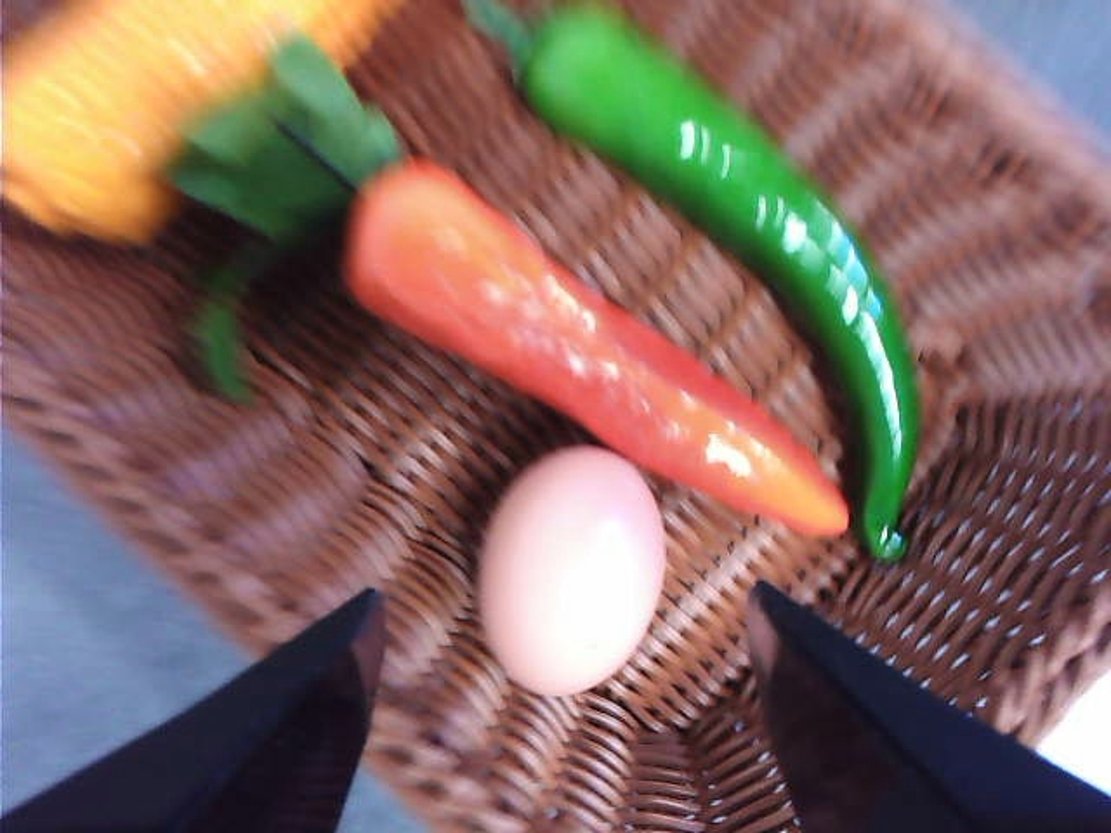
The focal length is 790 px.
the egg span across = 4.3 centimetres
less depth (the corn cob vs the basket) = The corn cob
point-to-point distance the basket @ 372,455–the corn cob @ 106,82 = 10.5 centimetres
